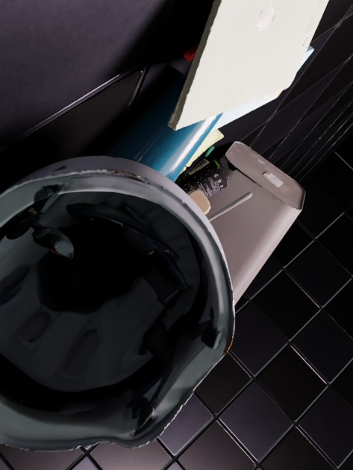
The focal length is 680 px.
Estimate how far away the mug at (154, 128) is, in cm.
66.9
